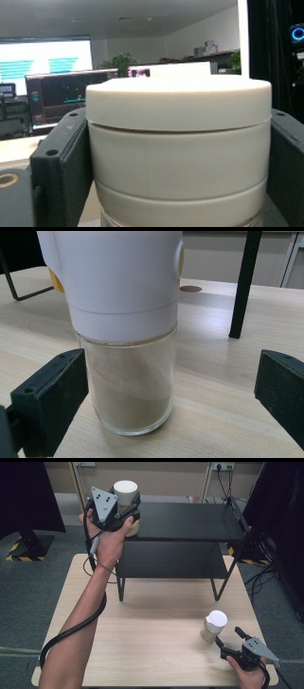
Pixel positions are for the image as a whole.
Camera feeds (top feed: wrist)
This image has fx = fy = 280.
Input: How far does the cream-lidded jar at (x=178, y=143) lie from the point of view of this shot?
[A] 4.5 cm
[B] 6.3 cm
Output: [B]
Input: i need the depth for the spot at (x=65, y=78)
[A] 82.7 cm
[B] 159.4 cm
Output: [B]
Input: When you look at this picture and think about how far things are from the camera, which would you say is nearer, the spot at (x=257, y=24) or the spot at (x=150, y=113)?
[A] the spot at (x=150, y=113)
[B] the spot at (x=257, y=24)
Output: [A]
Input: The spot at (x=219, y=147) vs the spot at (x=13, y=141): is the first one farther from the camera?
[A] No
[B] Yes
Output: [A]
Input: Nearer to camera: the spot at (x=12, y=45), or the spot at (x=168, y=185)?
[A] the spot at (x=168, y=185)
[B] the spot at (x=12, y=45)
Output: [A]
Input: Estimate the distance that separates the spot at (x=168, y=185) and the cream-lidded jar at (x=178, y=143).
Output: 1.1 cm
